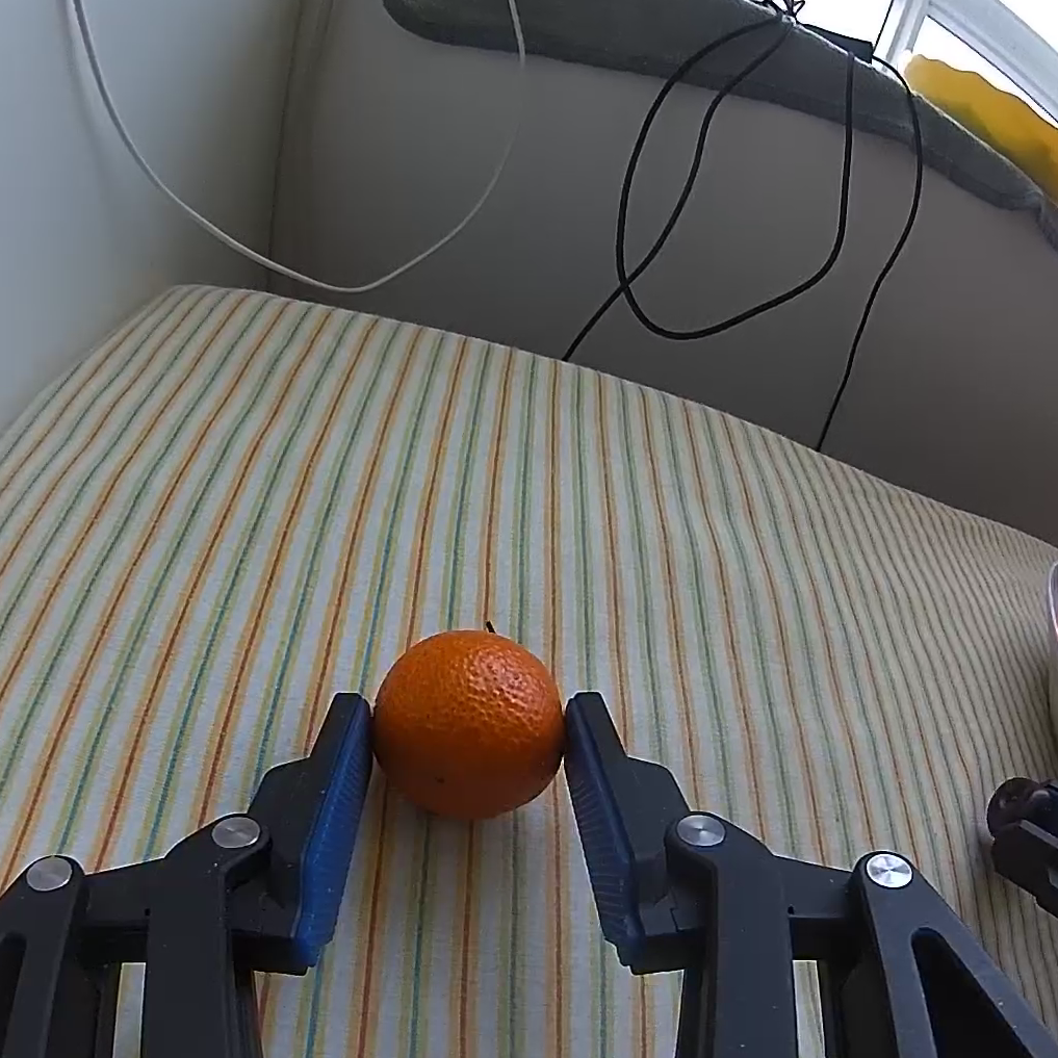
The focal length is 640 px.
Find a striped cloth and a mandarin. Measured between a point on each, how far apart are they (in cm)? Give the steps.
Striped cloth: at (273, 501), depth: about 17.1 cm
Mandarin: at (467, 737), depth: about 10.7 cm
Difference in the image plane: about 7.0 cm
Depth difference = 17.1 - 10.7 = 6.4 cm
Distance = sqrt(difference in the image plane^2 + depth difference^2) = sqrt(7.0^2 + 6.4^2) = 9.5 cm
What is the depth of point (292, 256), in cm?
37.5
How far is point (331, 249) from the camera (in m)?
0.367
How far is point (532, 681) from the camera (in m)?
0.114
